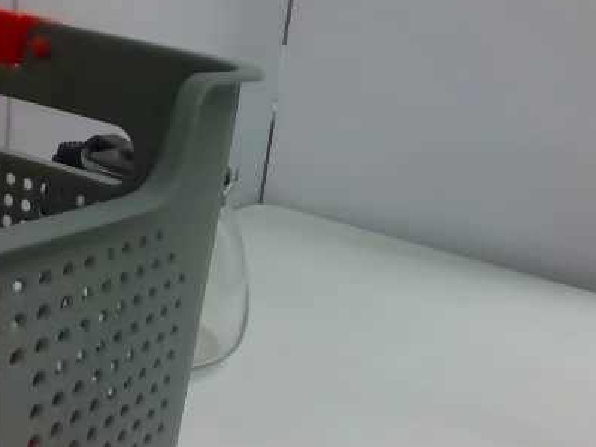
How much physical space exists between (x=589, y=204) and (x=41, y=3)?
20.08 inches

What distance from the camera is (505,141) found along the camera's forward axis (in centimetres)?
84.9

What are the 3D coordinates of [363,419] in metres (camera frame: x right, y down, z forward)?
(0.036, 0.109, 0.506)

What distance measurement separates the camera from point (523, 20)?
82.4 centimetres

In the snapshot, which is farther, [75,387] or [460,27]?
[460,27]

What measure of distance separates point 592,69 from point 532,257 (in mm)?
176

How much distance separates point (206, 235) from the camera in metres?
0.333

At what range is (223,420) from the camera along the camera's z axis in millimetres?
476

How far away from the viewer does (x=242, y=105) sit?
0.858 meters

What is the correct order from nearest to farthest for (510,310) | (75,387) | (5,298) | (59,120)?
(5,298) < (75,387) < (59,120) < (510,310)

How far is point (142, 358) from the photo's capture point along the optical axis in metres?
0.310

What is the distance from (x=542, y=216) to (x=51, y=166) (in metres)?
0.555

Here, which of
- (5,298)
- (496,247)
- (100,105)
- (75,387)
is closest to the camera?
(5,298)

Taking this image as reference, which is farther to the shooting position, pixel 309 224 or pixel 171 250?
pixel 309 224

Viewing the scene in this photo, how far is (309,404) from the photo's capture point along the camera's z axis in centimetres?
51.1

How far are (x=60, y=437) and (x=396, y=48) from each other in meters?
0.656

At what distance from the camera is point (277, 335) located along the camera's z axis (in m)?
0.601

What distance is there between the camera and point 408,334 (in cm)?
64.6

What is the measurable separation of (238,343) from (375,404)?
9.5 centimetres

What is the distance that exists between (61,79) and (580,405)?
1.231 ft

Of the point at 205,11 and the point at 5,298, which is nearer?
the point at 5,298

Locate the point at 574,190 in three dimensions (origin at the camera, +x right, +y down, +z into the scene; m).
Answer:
(0.248, -0.029, 0.837)

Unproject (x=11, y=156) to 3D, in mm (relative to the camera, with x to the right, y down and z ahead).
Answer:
(-132, -31, 416)
